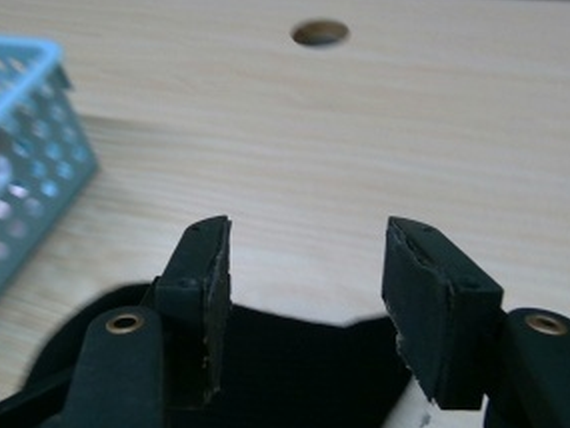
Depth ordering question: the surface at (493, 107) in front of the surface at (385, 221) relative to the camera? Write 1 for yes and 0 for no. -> 0
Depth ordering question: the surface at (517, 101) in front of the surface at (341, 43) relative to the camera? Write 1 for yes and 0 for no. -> 1
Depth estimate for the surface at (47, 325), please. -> 8.4 in
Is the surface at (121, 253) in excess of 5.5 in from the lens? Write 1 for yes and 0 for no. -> 1
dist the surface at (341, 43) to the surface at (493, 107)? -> 5.3 in
